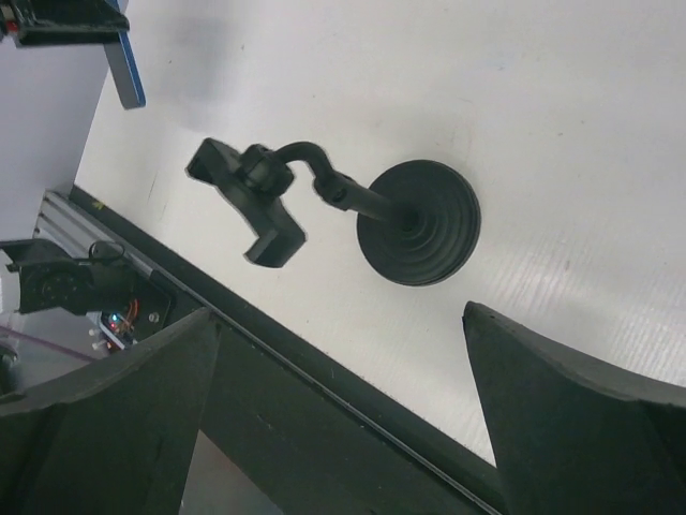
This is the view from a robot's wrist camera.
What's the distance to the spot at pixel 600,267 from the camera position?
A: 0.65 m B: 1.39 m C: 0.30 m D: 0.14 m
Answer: C: 0.30 m
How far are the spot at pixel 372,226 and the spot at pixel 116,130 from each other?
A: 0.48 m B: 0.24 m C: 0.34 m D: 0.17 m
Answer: A: 0.48 m
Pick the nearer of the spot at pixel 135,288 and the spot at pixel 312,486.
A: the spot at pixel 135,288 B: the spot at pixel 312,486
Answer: B: the spot at pixel 312,486
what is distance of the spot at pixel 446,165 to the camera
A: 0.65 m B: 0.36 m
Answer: B: 0.36 m
